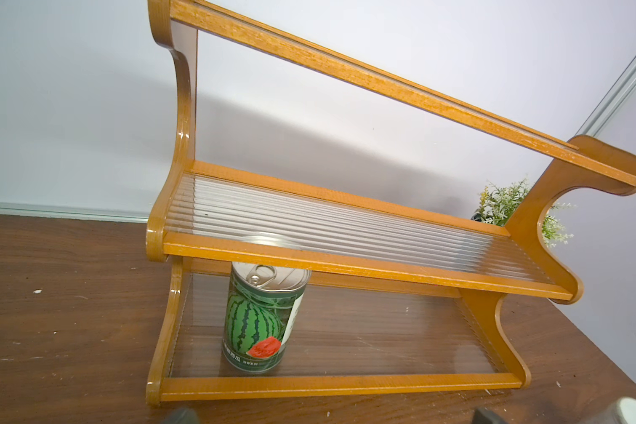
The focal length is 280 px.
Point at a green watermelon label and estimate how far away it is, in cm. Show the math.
Pixel: (261, 321)
Endpoints: (226, 317), (289, 335)
Apparent size = √((289 - 226)² + (335 - 317)²) = 66 px
True size ≈ 6.4 cm
Distance = focal length × true size / apparent size = 280 × 6.4 / 66 = 27.2 cm
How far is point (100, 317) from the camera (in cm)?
32.6
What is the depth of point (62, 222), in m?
0.41
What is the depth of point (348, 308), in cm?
42.9
